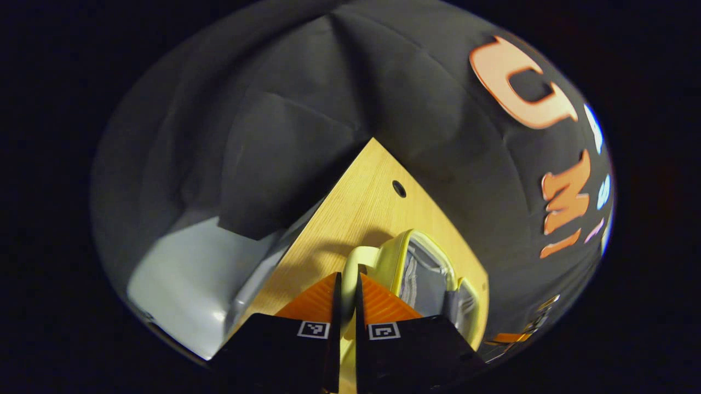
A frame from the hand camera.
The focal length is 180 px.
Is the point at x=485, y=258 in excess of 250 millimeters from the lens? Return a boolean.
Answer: true
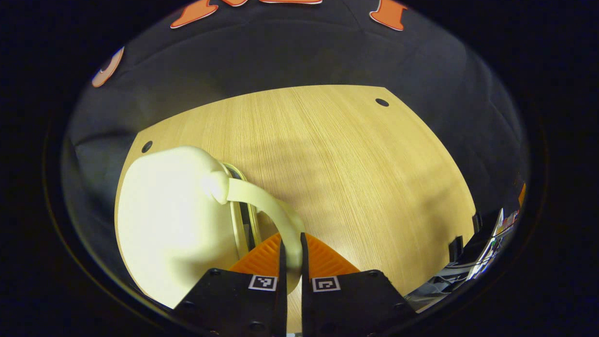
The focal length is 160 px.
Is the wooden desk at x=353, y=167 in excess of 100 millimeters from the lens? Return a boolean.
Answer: true
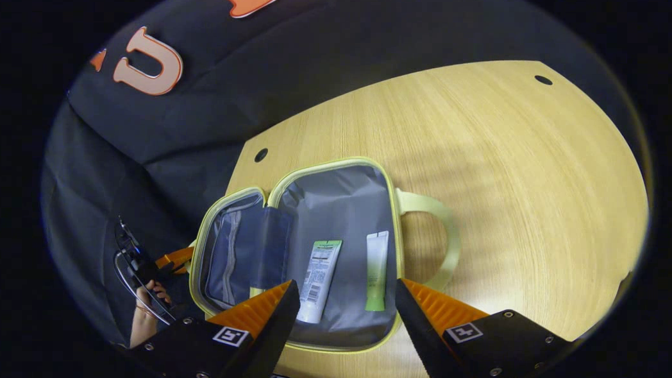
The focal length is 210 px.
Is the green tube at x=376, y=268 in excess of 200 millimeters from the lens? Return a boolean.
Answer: true
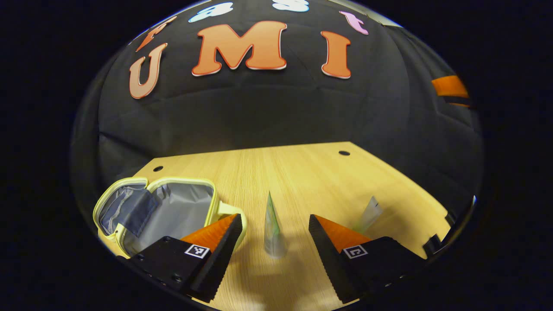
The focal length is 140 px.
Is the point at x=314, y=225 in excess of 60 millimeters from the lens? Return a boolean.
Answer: true
